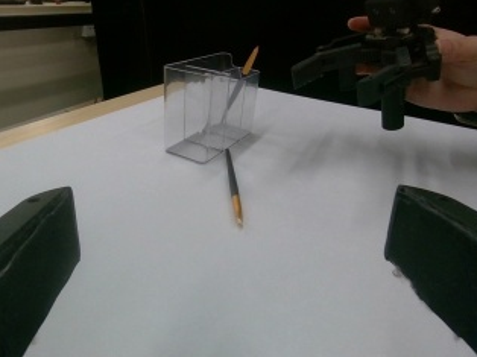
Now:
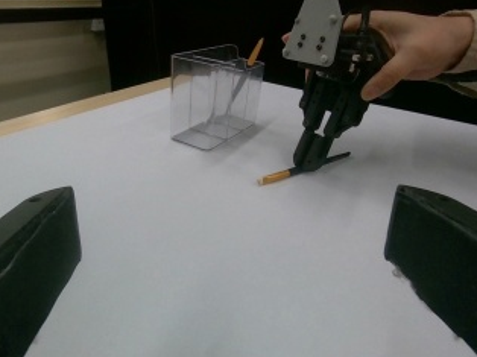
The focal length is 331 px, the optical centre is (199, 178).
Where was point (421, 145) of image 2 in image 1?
[420, 150]
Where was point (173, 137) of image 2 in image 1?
[168, 149]
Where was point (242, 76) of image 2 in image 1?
[237, 84]
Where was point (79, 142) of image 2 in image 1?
[70, 156]
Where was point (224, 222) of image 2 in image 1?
[223, 240]
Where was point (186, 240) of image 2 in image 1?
[183, 262]
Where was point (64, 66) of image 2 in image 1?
[55, 73]
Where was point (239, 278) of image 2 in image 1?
[241, 303]
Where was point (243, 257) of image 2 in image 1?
[245, 279]
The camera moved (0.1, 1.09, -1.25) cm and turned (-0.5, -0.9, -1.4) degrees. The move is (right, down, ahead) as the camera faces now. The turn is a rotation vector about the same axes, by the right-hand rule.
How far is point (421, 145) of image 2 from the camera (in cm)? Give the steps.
In image 1: (420, 150)
Lens distortion: small
Without the rotation = (420, 150) rotated by (0.5, 0.9, 1.4) degrees = (428, 152)
Disparity in x = 428 - 421 = 7 px, too small to triangulate
Depth by eye ≈ 44.2 cm
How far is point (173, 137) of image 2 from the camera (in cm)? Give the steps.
In image 1: (168, 149)
Lens distortion: small
Without the rotation = (168, 149) rotated by (0.5, 0.9, 1.4) degrees = (174, 145)
Disparity in y = 145 - 137 = 8 px, too small to triangulate
Depth by eye ≈ 40.4 cm
